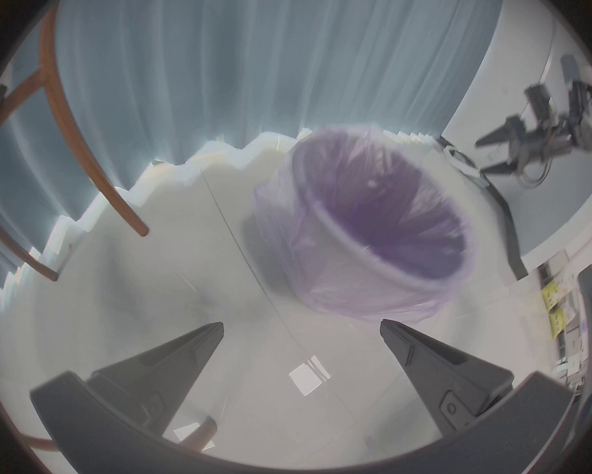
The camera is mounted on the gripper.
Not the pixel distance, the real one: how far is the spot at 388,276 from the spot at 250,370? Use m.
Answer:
Around 0.279 m.
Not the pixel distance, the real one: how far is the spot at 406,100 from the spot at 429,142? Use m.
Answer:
Around 0.854 m.
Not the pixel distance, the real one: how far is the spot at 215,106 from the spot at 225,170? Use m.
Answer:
Around 0.199 m.
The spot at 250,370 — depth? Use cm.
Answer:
Around 23.7 cm.
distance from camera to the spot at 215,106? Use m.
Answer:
Around 0.398 m.
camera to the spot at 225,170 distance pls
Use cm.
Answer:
Around 48.8 cm.
